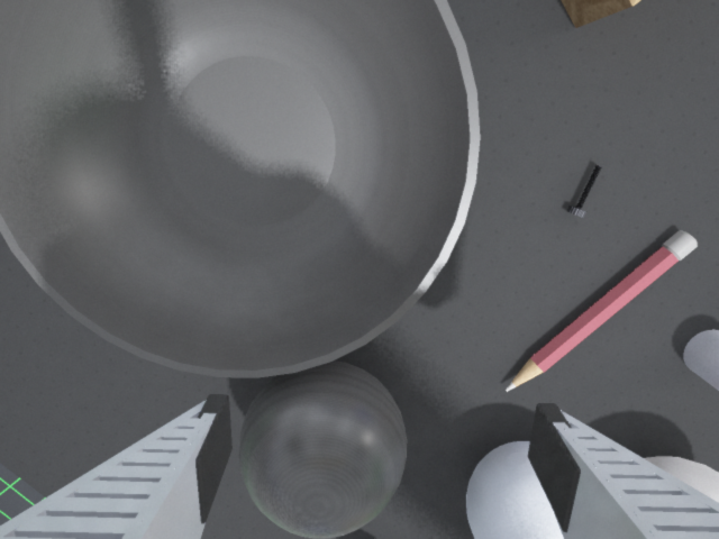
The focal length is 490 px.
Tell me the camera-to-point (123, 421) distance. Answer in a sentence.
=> Seen from the camera, point (123, 421) lies at a depth of 230 mm.
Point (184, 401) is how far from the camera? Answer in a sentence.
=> Relative to the camera, point (184, 401) sits at a depth of 227 mm.
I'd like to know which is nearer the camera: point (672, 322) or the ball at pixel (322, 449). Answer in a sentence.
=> Between point (672, 322) and the ball at pixel (322, 449), the lens is nearest to the ball at pixel (322, 449).
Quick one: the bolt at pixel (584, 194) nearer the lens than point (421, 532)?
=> Yes
